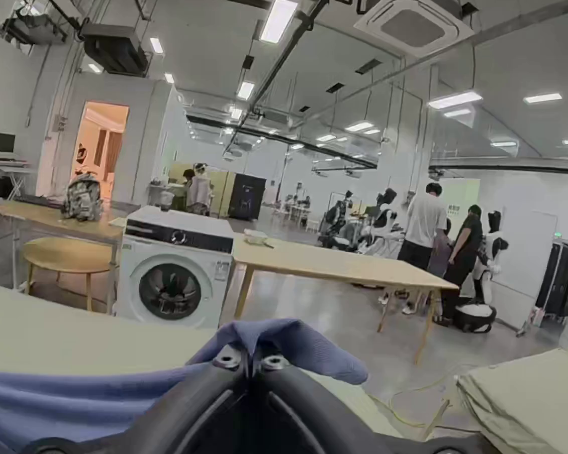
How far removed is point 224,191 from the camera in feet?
25.87

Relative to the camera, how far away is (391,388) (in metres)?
1.76

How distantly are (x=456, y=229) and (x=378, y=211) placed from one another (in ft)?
4.94

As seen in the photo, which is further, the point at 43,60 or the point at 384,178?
the point at 384,178

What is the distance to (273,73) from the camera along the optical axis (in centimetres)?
579.5

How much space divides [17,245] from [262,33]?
4.14 meters

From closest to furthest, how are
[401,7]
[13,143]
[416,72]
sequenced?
[401,7]
[13,143]
[416,72]

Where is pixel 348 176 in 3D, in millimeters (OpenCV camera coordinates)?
(1911, -1478, 8198)

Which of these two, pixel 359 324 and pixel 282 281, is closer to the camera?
pixel 359 324

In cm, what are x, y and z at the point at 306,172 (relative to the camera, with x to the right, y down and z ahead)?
(67.9, -162.5, 837.6)

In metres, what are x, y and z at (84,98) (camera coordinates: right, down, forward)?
(-4.467, -2.967, 4.983)

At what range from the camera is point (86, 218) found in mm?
1420

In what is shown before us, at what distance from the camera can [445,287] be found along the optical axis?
1.97 m

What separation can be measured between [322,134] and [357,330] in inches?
271.29

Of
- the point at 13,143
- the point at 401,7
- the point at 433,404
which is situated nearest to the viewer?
the point at 433,404

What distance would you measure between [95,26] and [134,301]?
17.372ft

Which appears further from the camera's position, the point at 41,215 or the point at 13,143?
the point at 13,143

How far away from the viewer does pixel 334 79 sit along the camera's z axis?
8.38 meters

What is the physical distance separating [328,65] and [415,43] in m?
5.46

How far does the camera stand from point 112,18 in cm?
525.5

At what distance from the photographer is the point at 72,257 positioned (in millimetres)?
1540

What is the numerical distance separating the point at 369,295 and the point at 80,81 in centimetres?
733.9

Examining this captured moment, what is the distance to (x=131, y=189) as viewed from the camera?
5688 mm
